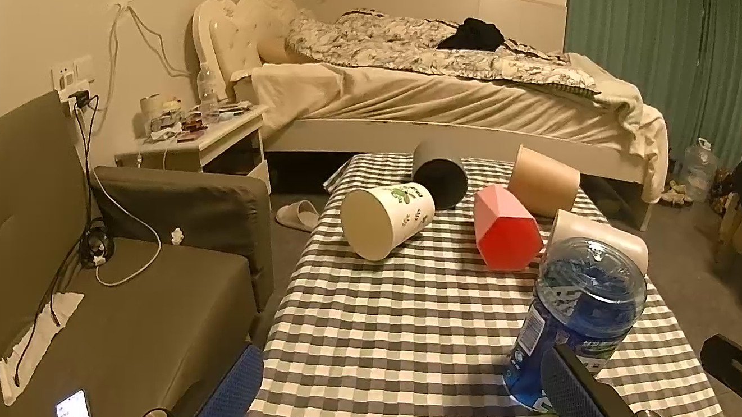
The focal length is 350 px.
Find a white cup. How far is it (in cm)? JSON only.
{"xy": [380, 217], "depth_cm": 31.0}
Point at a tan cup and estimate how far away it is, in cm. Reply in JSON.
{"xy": [546, 184], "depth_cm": 39.0}
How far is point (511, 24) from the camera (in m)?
2.213
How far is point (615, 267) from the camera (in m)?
0.171
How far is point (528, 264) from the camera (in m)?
0.334
